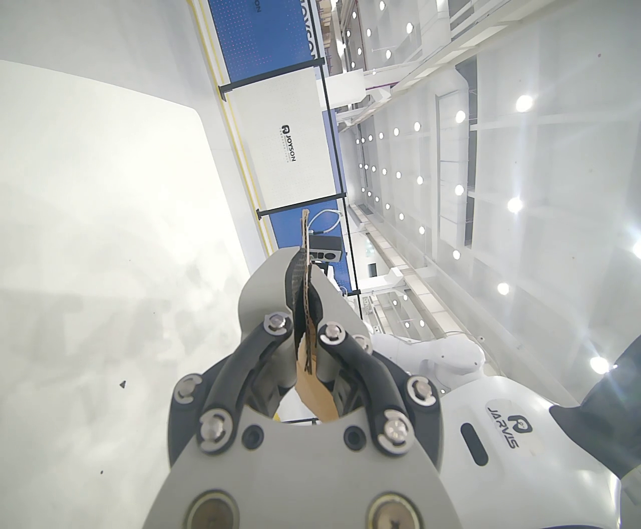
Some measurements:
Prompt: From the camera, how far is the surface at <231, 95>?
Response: 2.58 metres

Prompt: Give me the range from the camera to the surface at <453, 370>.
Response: 0.56 metres

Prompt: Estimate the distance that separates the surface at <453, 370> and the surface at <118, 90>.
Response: 0.83 metres

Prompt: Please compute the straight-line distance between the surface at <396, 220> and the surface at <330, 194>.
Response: 4.93 metres

